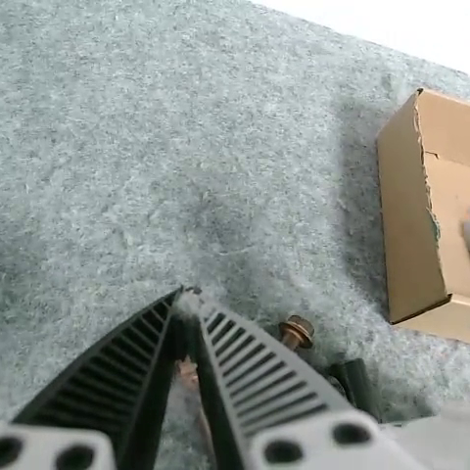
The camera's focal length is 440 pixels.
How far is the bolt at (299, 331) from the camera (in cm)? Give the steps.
Actual span ≈ 1.8 cm
Opposite edges: (281, 334), (314, 329)
Apparent span = √((314 − 281)² + (334 − 329)²) = 33 px
Depth = focal length × actual span ÷ apparent span = 440 × 1.8 ÷ 33 = 24.0 cm
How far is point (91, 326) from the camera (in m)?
0.22
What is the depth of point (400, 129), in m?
0.30
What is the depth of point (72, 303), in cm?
22.0
